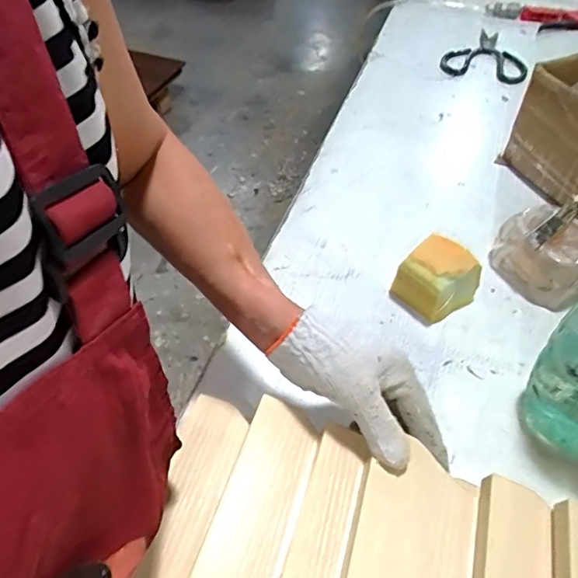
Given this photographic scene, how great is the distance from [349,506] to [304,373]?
0.093 m

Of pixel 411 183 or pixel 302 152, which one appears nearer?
pixel 411 183

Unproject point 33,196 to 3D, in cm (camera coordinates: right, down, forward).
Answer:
(-8.4, -3.1, 17.1)

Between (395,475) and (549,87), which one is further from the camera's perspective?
(549,87)

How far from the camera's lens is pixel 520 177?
2.218ft

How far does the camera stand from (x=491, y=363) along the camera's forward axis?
0.495 m

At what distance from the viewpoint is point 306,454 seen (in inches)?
14.61

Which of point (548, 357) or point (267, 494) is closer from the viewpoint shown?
point (267, 494)

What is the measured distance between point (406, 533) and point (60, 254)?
278 millimetres

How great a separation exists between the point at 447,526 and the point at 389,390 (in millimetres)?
94

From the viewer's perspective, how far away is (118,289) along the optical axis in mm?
211

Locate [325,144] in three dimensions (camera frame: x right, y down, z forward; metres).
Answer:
(0.052, -0.205, 0.733)

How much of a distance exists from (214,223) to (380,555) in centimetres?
25.5

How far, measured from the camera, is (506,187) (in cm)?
68.5

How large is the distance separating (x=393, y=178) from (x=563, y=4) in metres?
0.789

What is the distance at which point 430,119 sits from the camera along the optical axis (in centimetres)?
77.4

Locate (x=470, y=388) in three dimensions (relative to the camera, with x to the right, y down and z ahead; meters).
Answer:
(0.167, 0.092, 0.477)

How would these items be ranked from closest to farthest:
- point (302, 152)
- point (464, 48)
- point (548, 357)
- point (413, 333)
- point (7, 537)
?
point (7, 537)
point (548, 357)
point (413, 333)
point (464, 48)
point (302, 152)

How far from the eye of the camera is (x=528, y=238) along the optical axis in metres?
0.523

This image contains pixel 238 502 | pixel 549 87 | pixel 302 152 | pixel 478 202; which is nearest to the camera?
pixel 238 502

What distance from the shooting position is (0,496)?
18.3cm

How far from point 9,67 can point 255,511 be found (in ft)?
0.956

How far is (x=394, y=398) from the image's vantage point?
37.5cm
